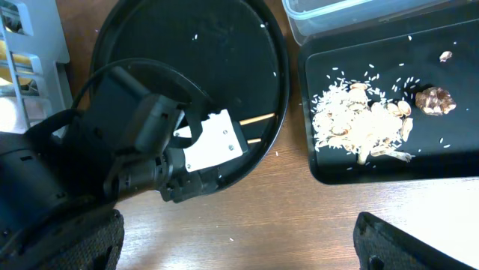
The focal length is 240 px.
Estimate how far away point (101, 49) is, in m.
0.448
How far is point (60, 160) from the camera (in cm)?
18.3
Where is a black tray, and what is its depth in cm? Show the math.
Pixel: (378, 46)
Endpoints: (387, 23), (396, 180)
Apparent size = √((396 - 387)² + (180 - 23)²) = 157 px
Actual size ≈ 19.8 cm
Depth = focal length · actual size / apparent size = 240 · 19.8 / 157 = 30.3 cm
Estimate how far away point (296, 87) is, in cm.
35.2
